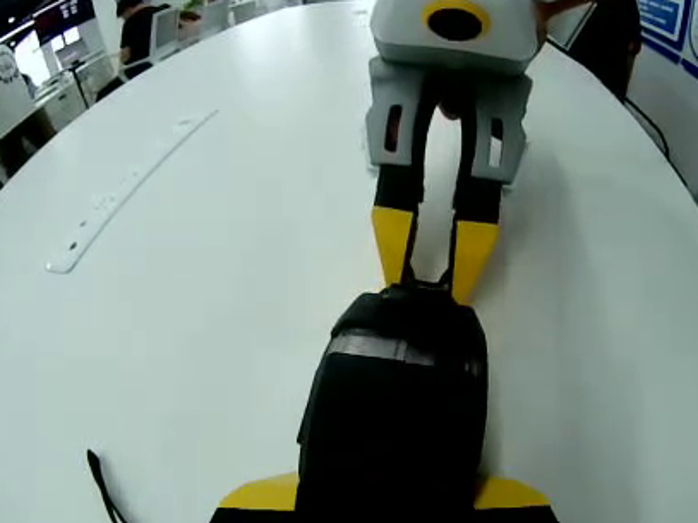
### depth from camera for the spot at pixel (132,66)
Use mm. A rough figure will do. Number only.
2088

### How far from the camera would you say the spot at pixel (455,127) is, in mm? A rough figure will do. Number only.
334

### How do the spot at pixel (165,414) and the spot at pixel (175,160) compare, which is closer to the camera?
spot at pixel (165,414)

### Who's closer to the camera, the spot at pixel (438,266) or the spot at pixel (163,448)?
spot at pixel (163,448)

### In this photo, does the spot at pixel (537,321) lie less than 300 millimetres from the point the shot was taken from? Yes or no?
yes

